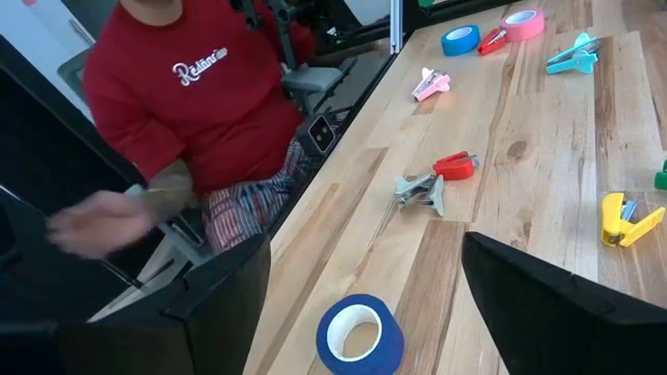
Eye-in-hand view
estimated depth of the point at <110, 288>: 1473 millimeters
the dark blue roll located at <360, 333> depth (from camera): 272 millimeters
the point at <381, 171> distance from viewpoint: 414 millimeters
